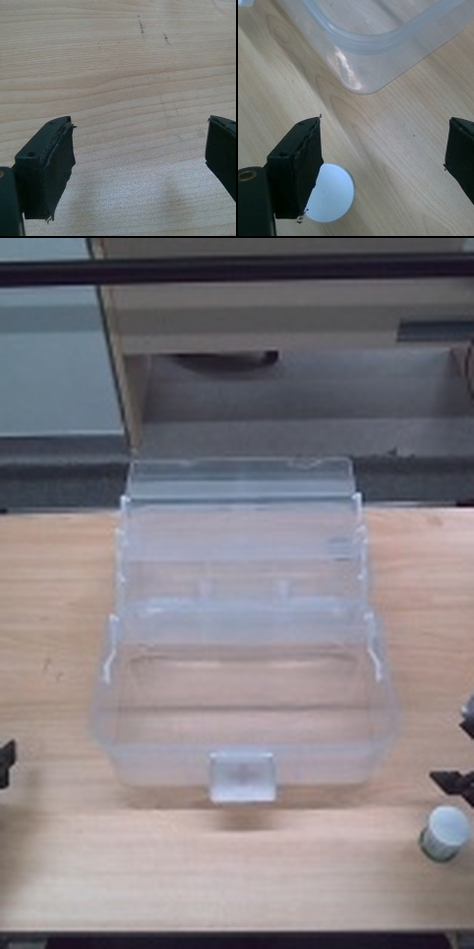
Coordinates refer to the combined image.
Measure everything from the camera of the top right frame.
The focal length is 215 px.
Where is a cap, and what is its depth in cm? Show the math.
Pixel: (329, 193)
Edge pixels: (322, 222), (343, 167)
Size in the image = √((343 - 322)² + (222 - 167)²) = 59 px
Real size ≈ 3.9 cm
Depth = focal length · real size / size in the image = 215 · 3.9 / 59 = 14.2 cm
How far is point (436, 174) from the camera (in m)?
0.207
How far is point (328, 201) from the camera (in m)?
0.150
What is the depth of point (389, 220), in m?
0.195
